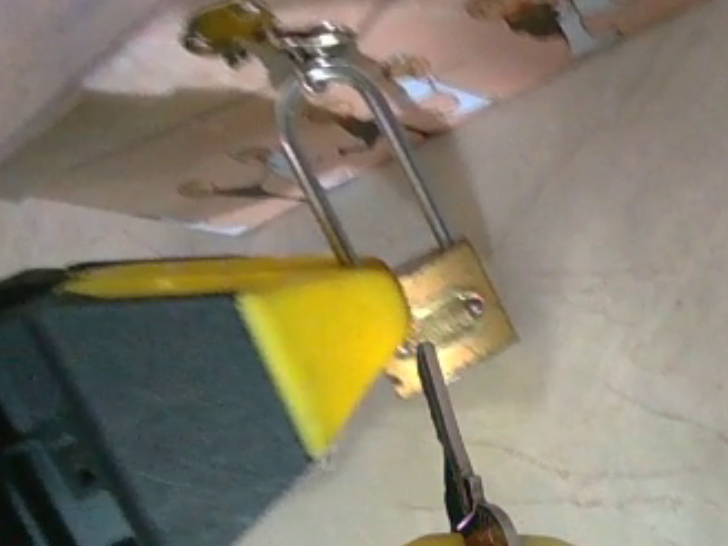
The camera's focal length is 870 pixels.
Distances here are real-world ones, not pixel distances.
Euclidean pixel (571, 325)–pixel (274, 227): 0.122m
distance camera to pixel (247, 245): 0.295m
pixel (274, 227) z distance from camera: 0.285m
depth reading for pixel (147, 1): 0.179m
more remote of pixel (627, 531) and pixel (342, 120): Pixel (342, 120)
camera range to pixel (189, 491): 0.162m
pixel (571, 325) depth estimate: 0.192m
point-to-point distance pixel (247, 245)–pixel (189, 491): 0.142m
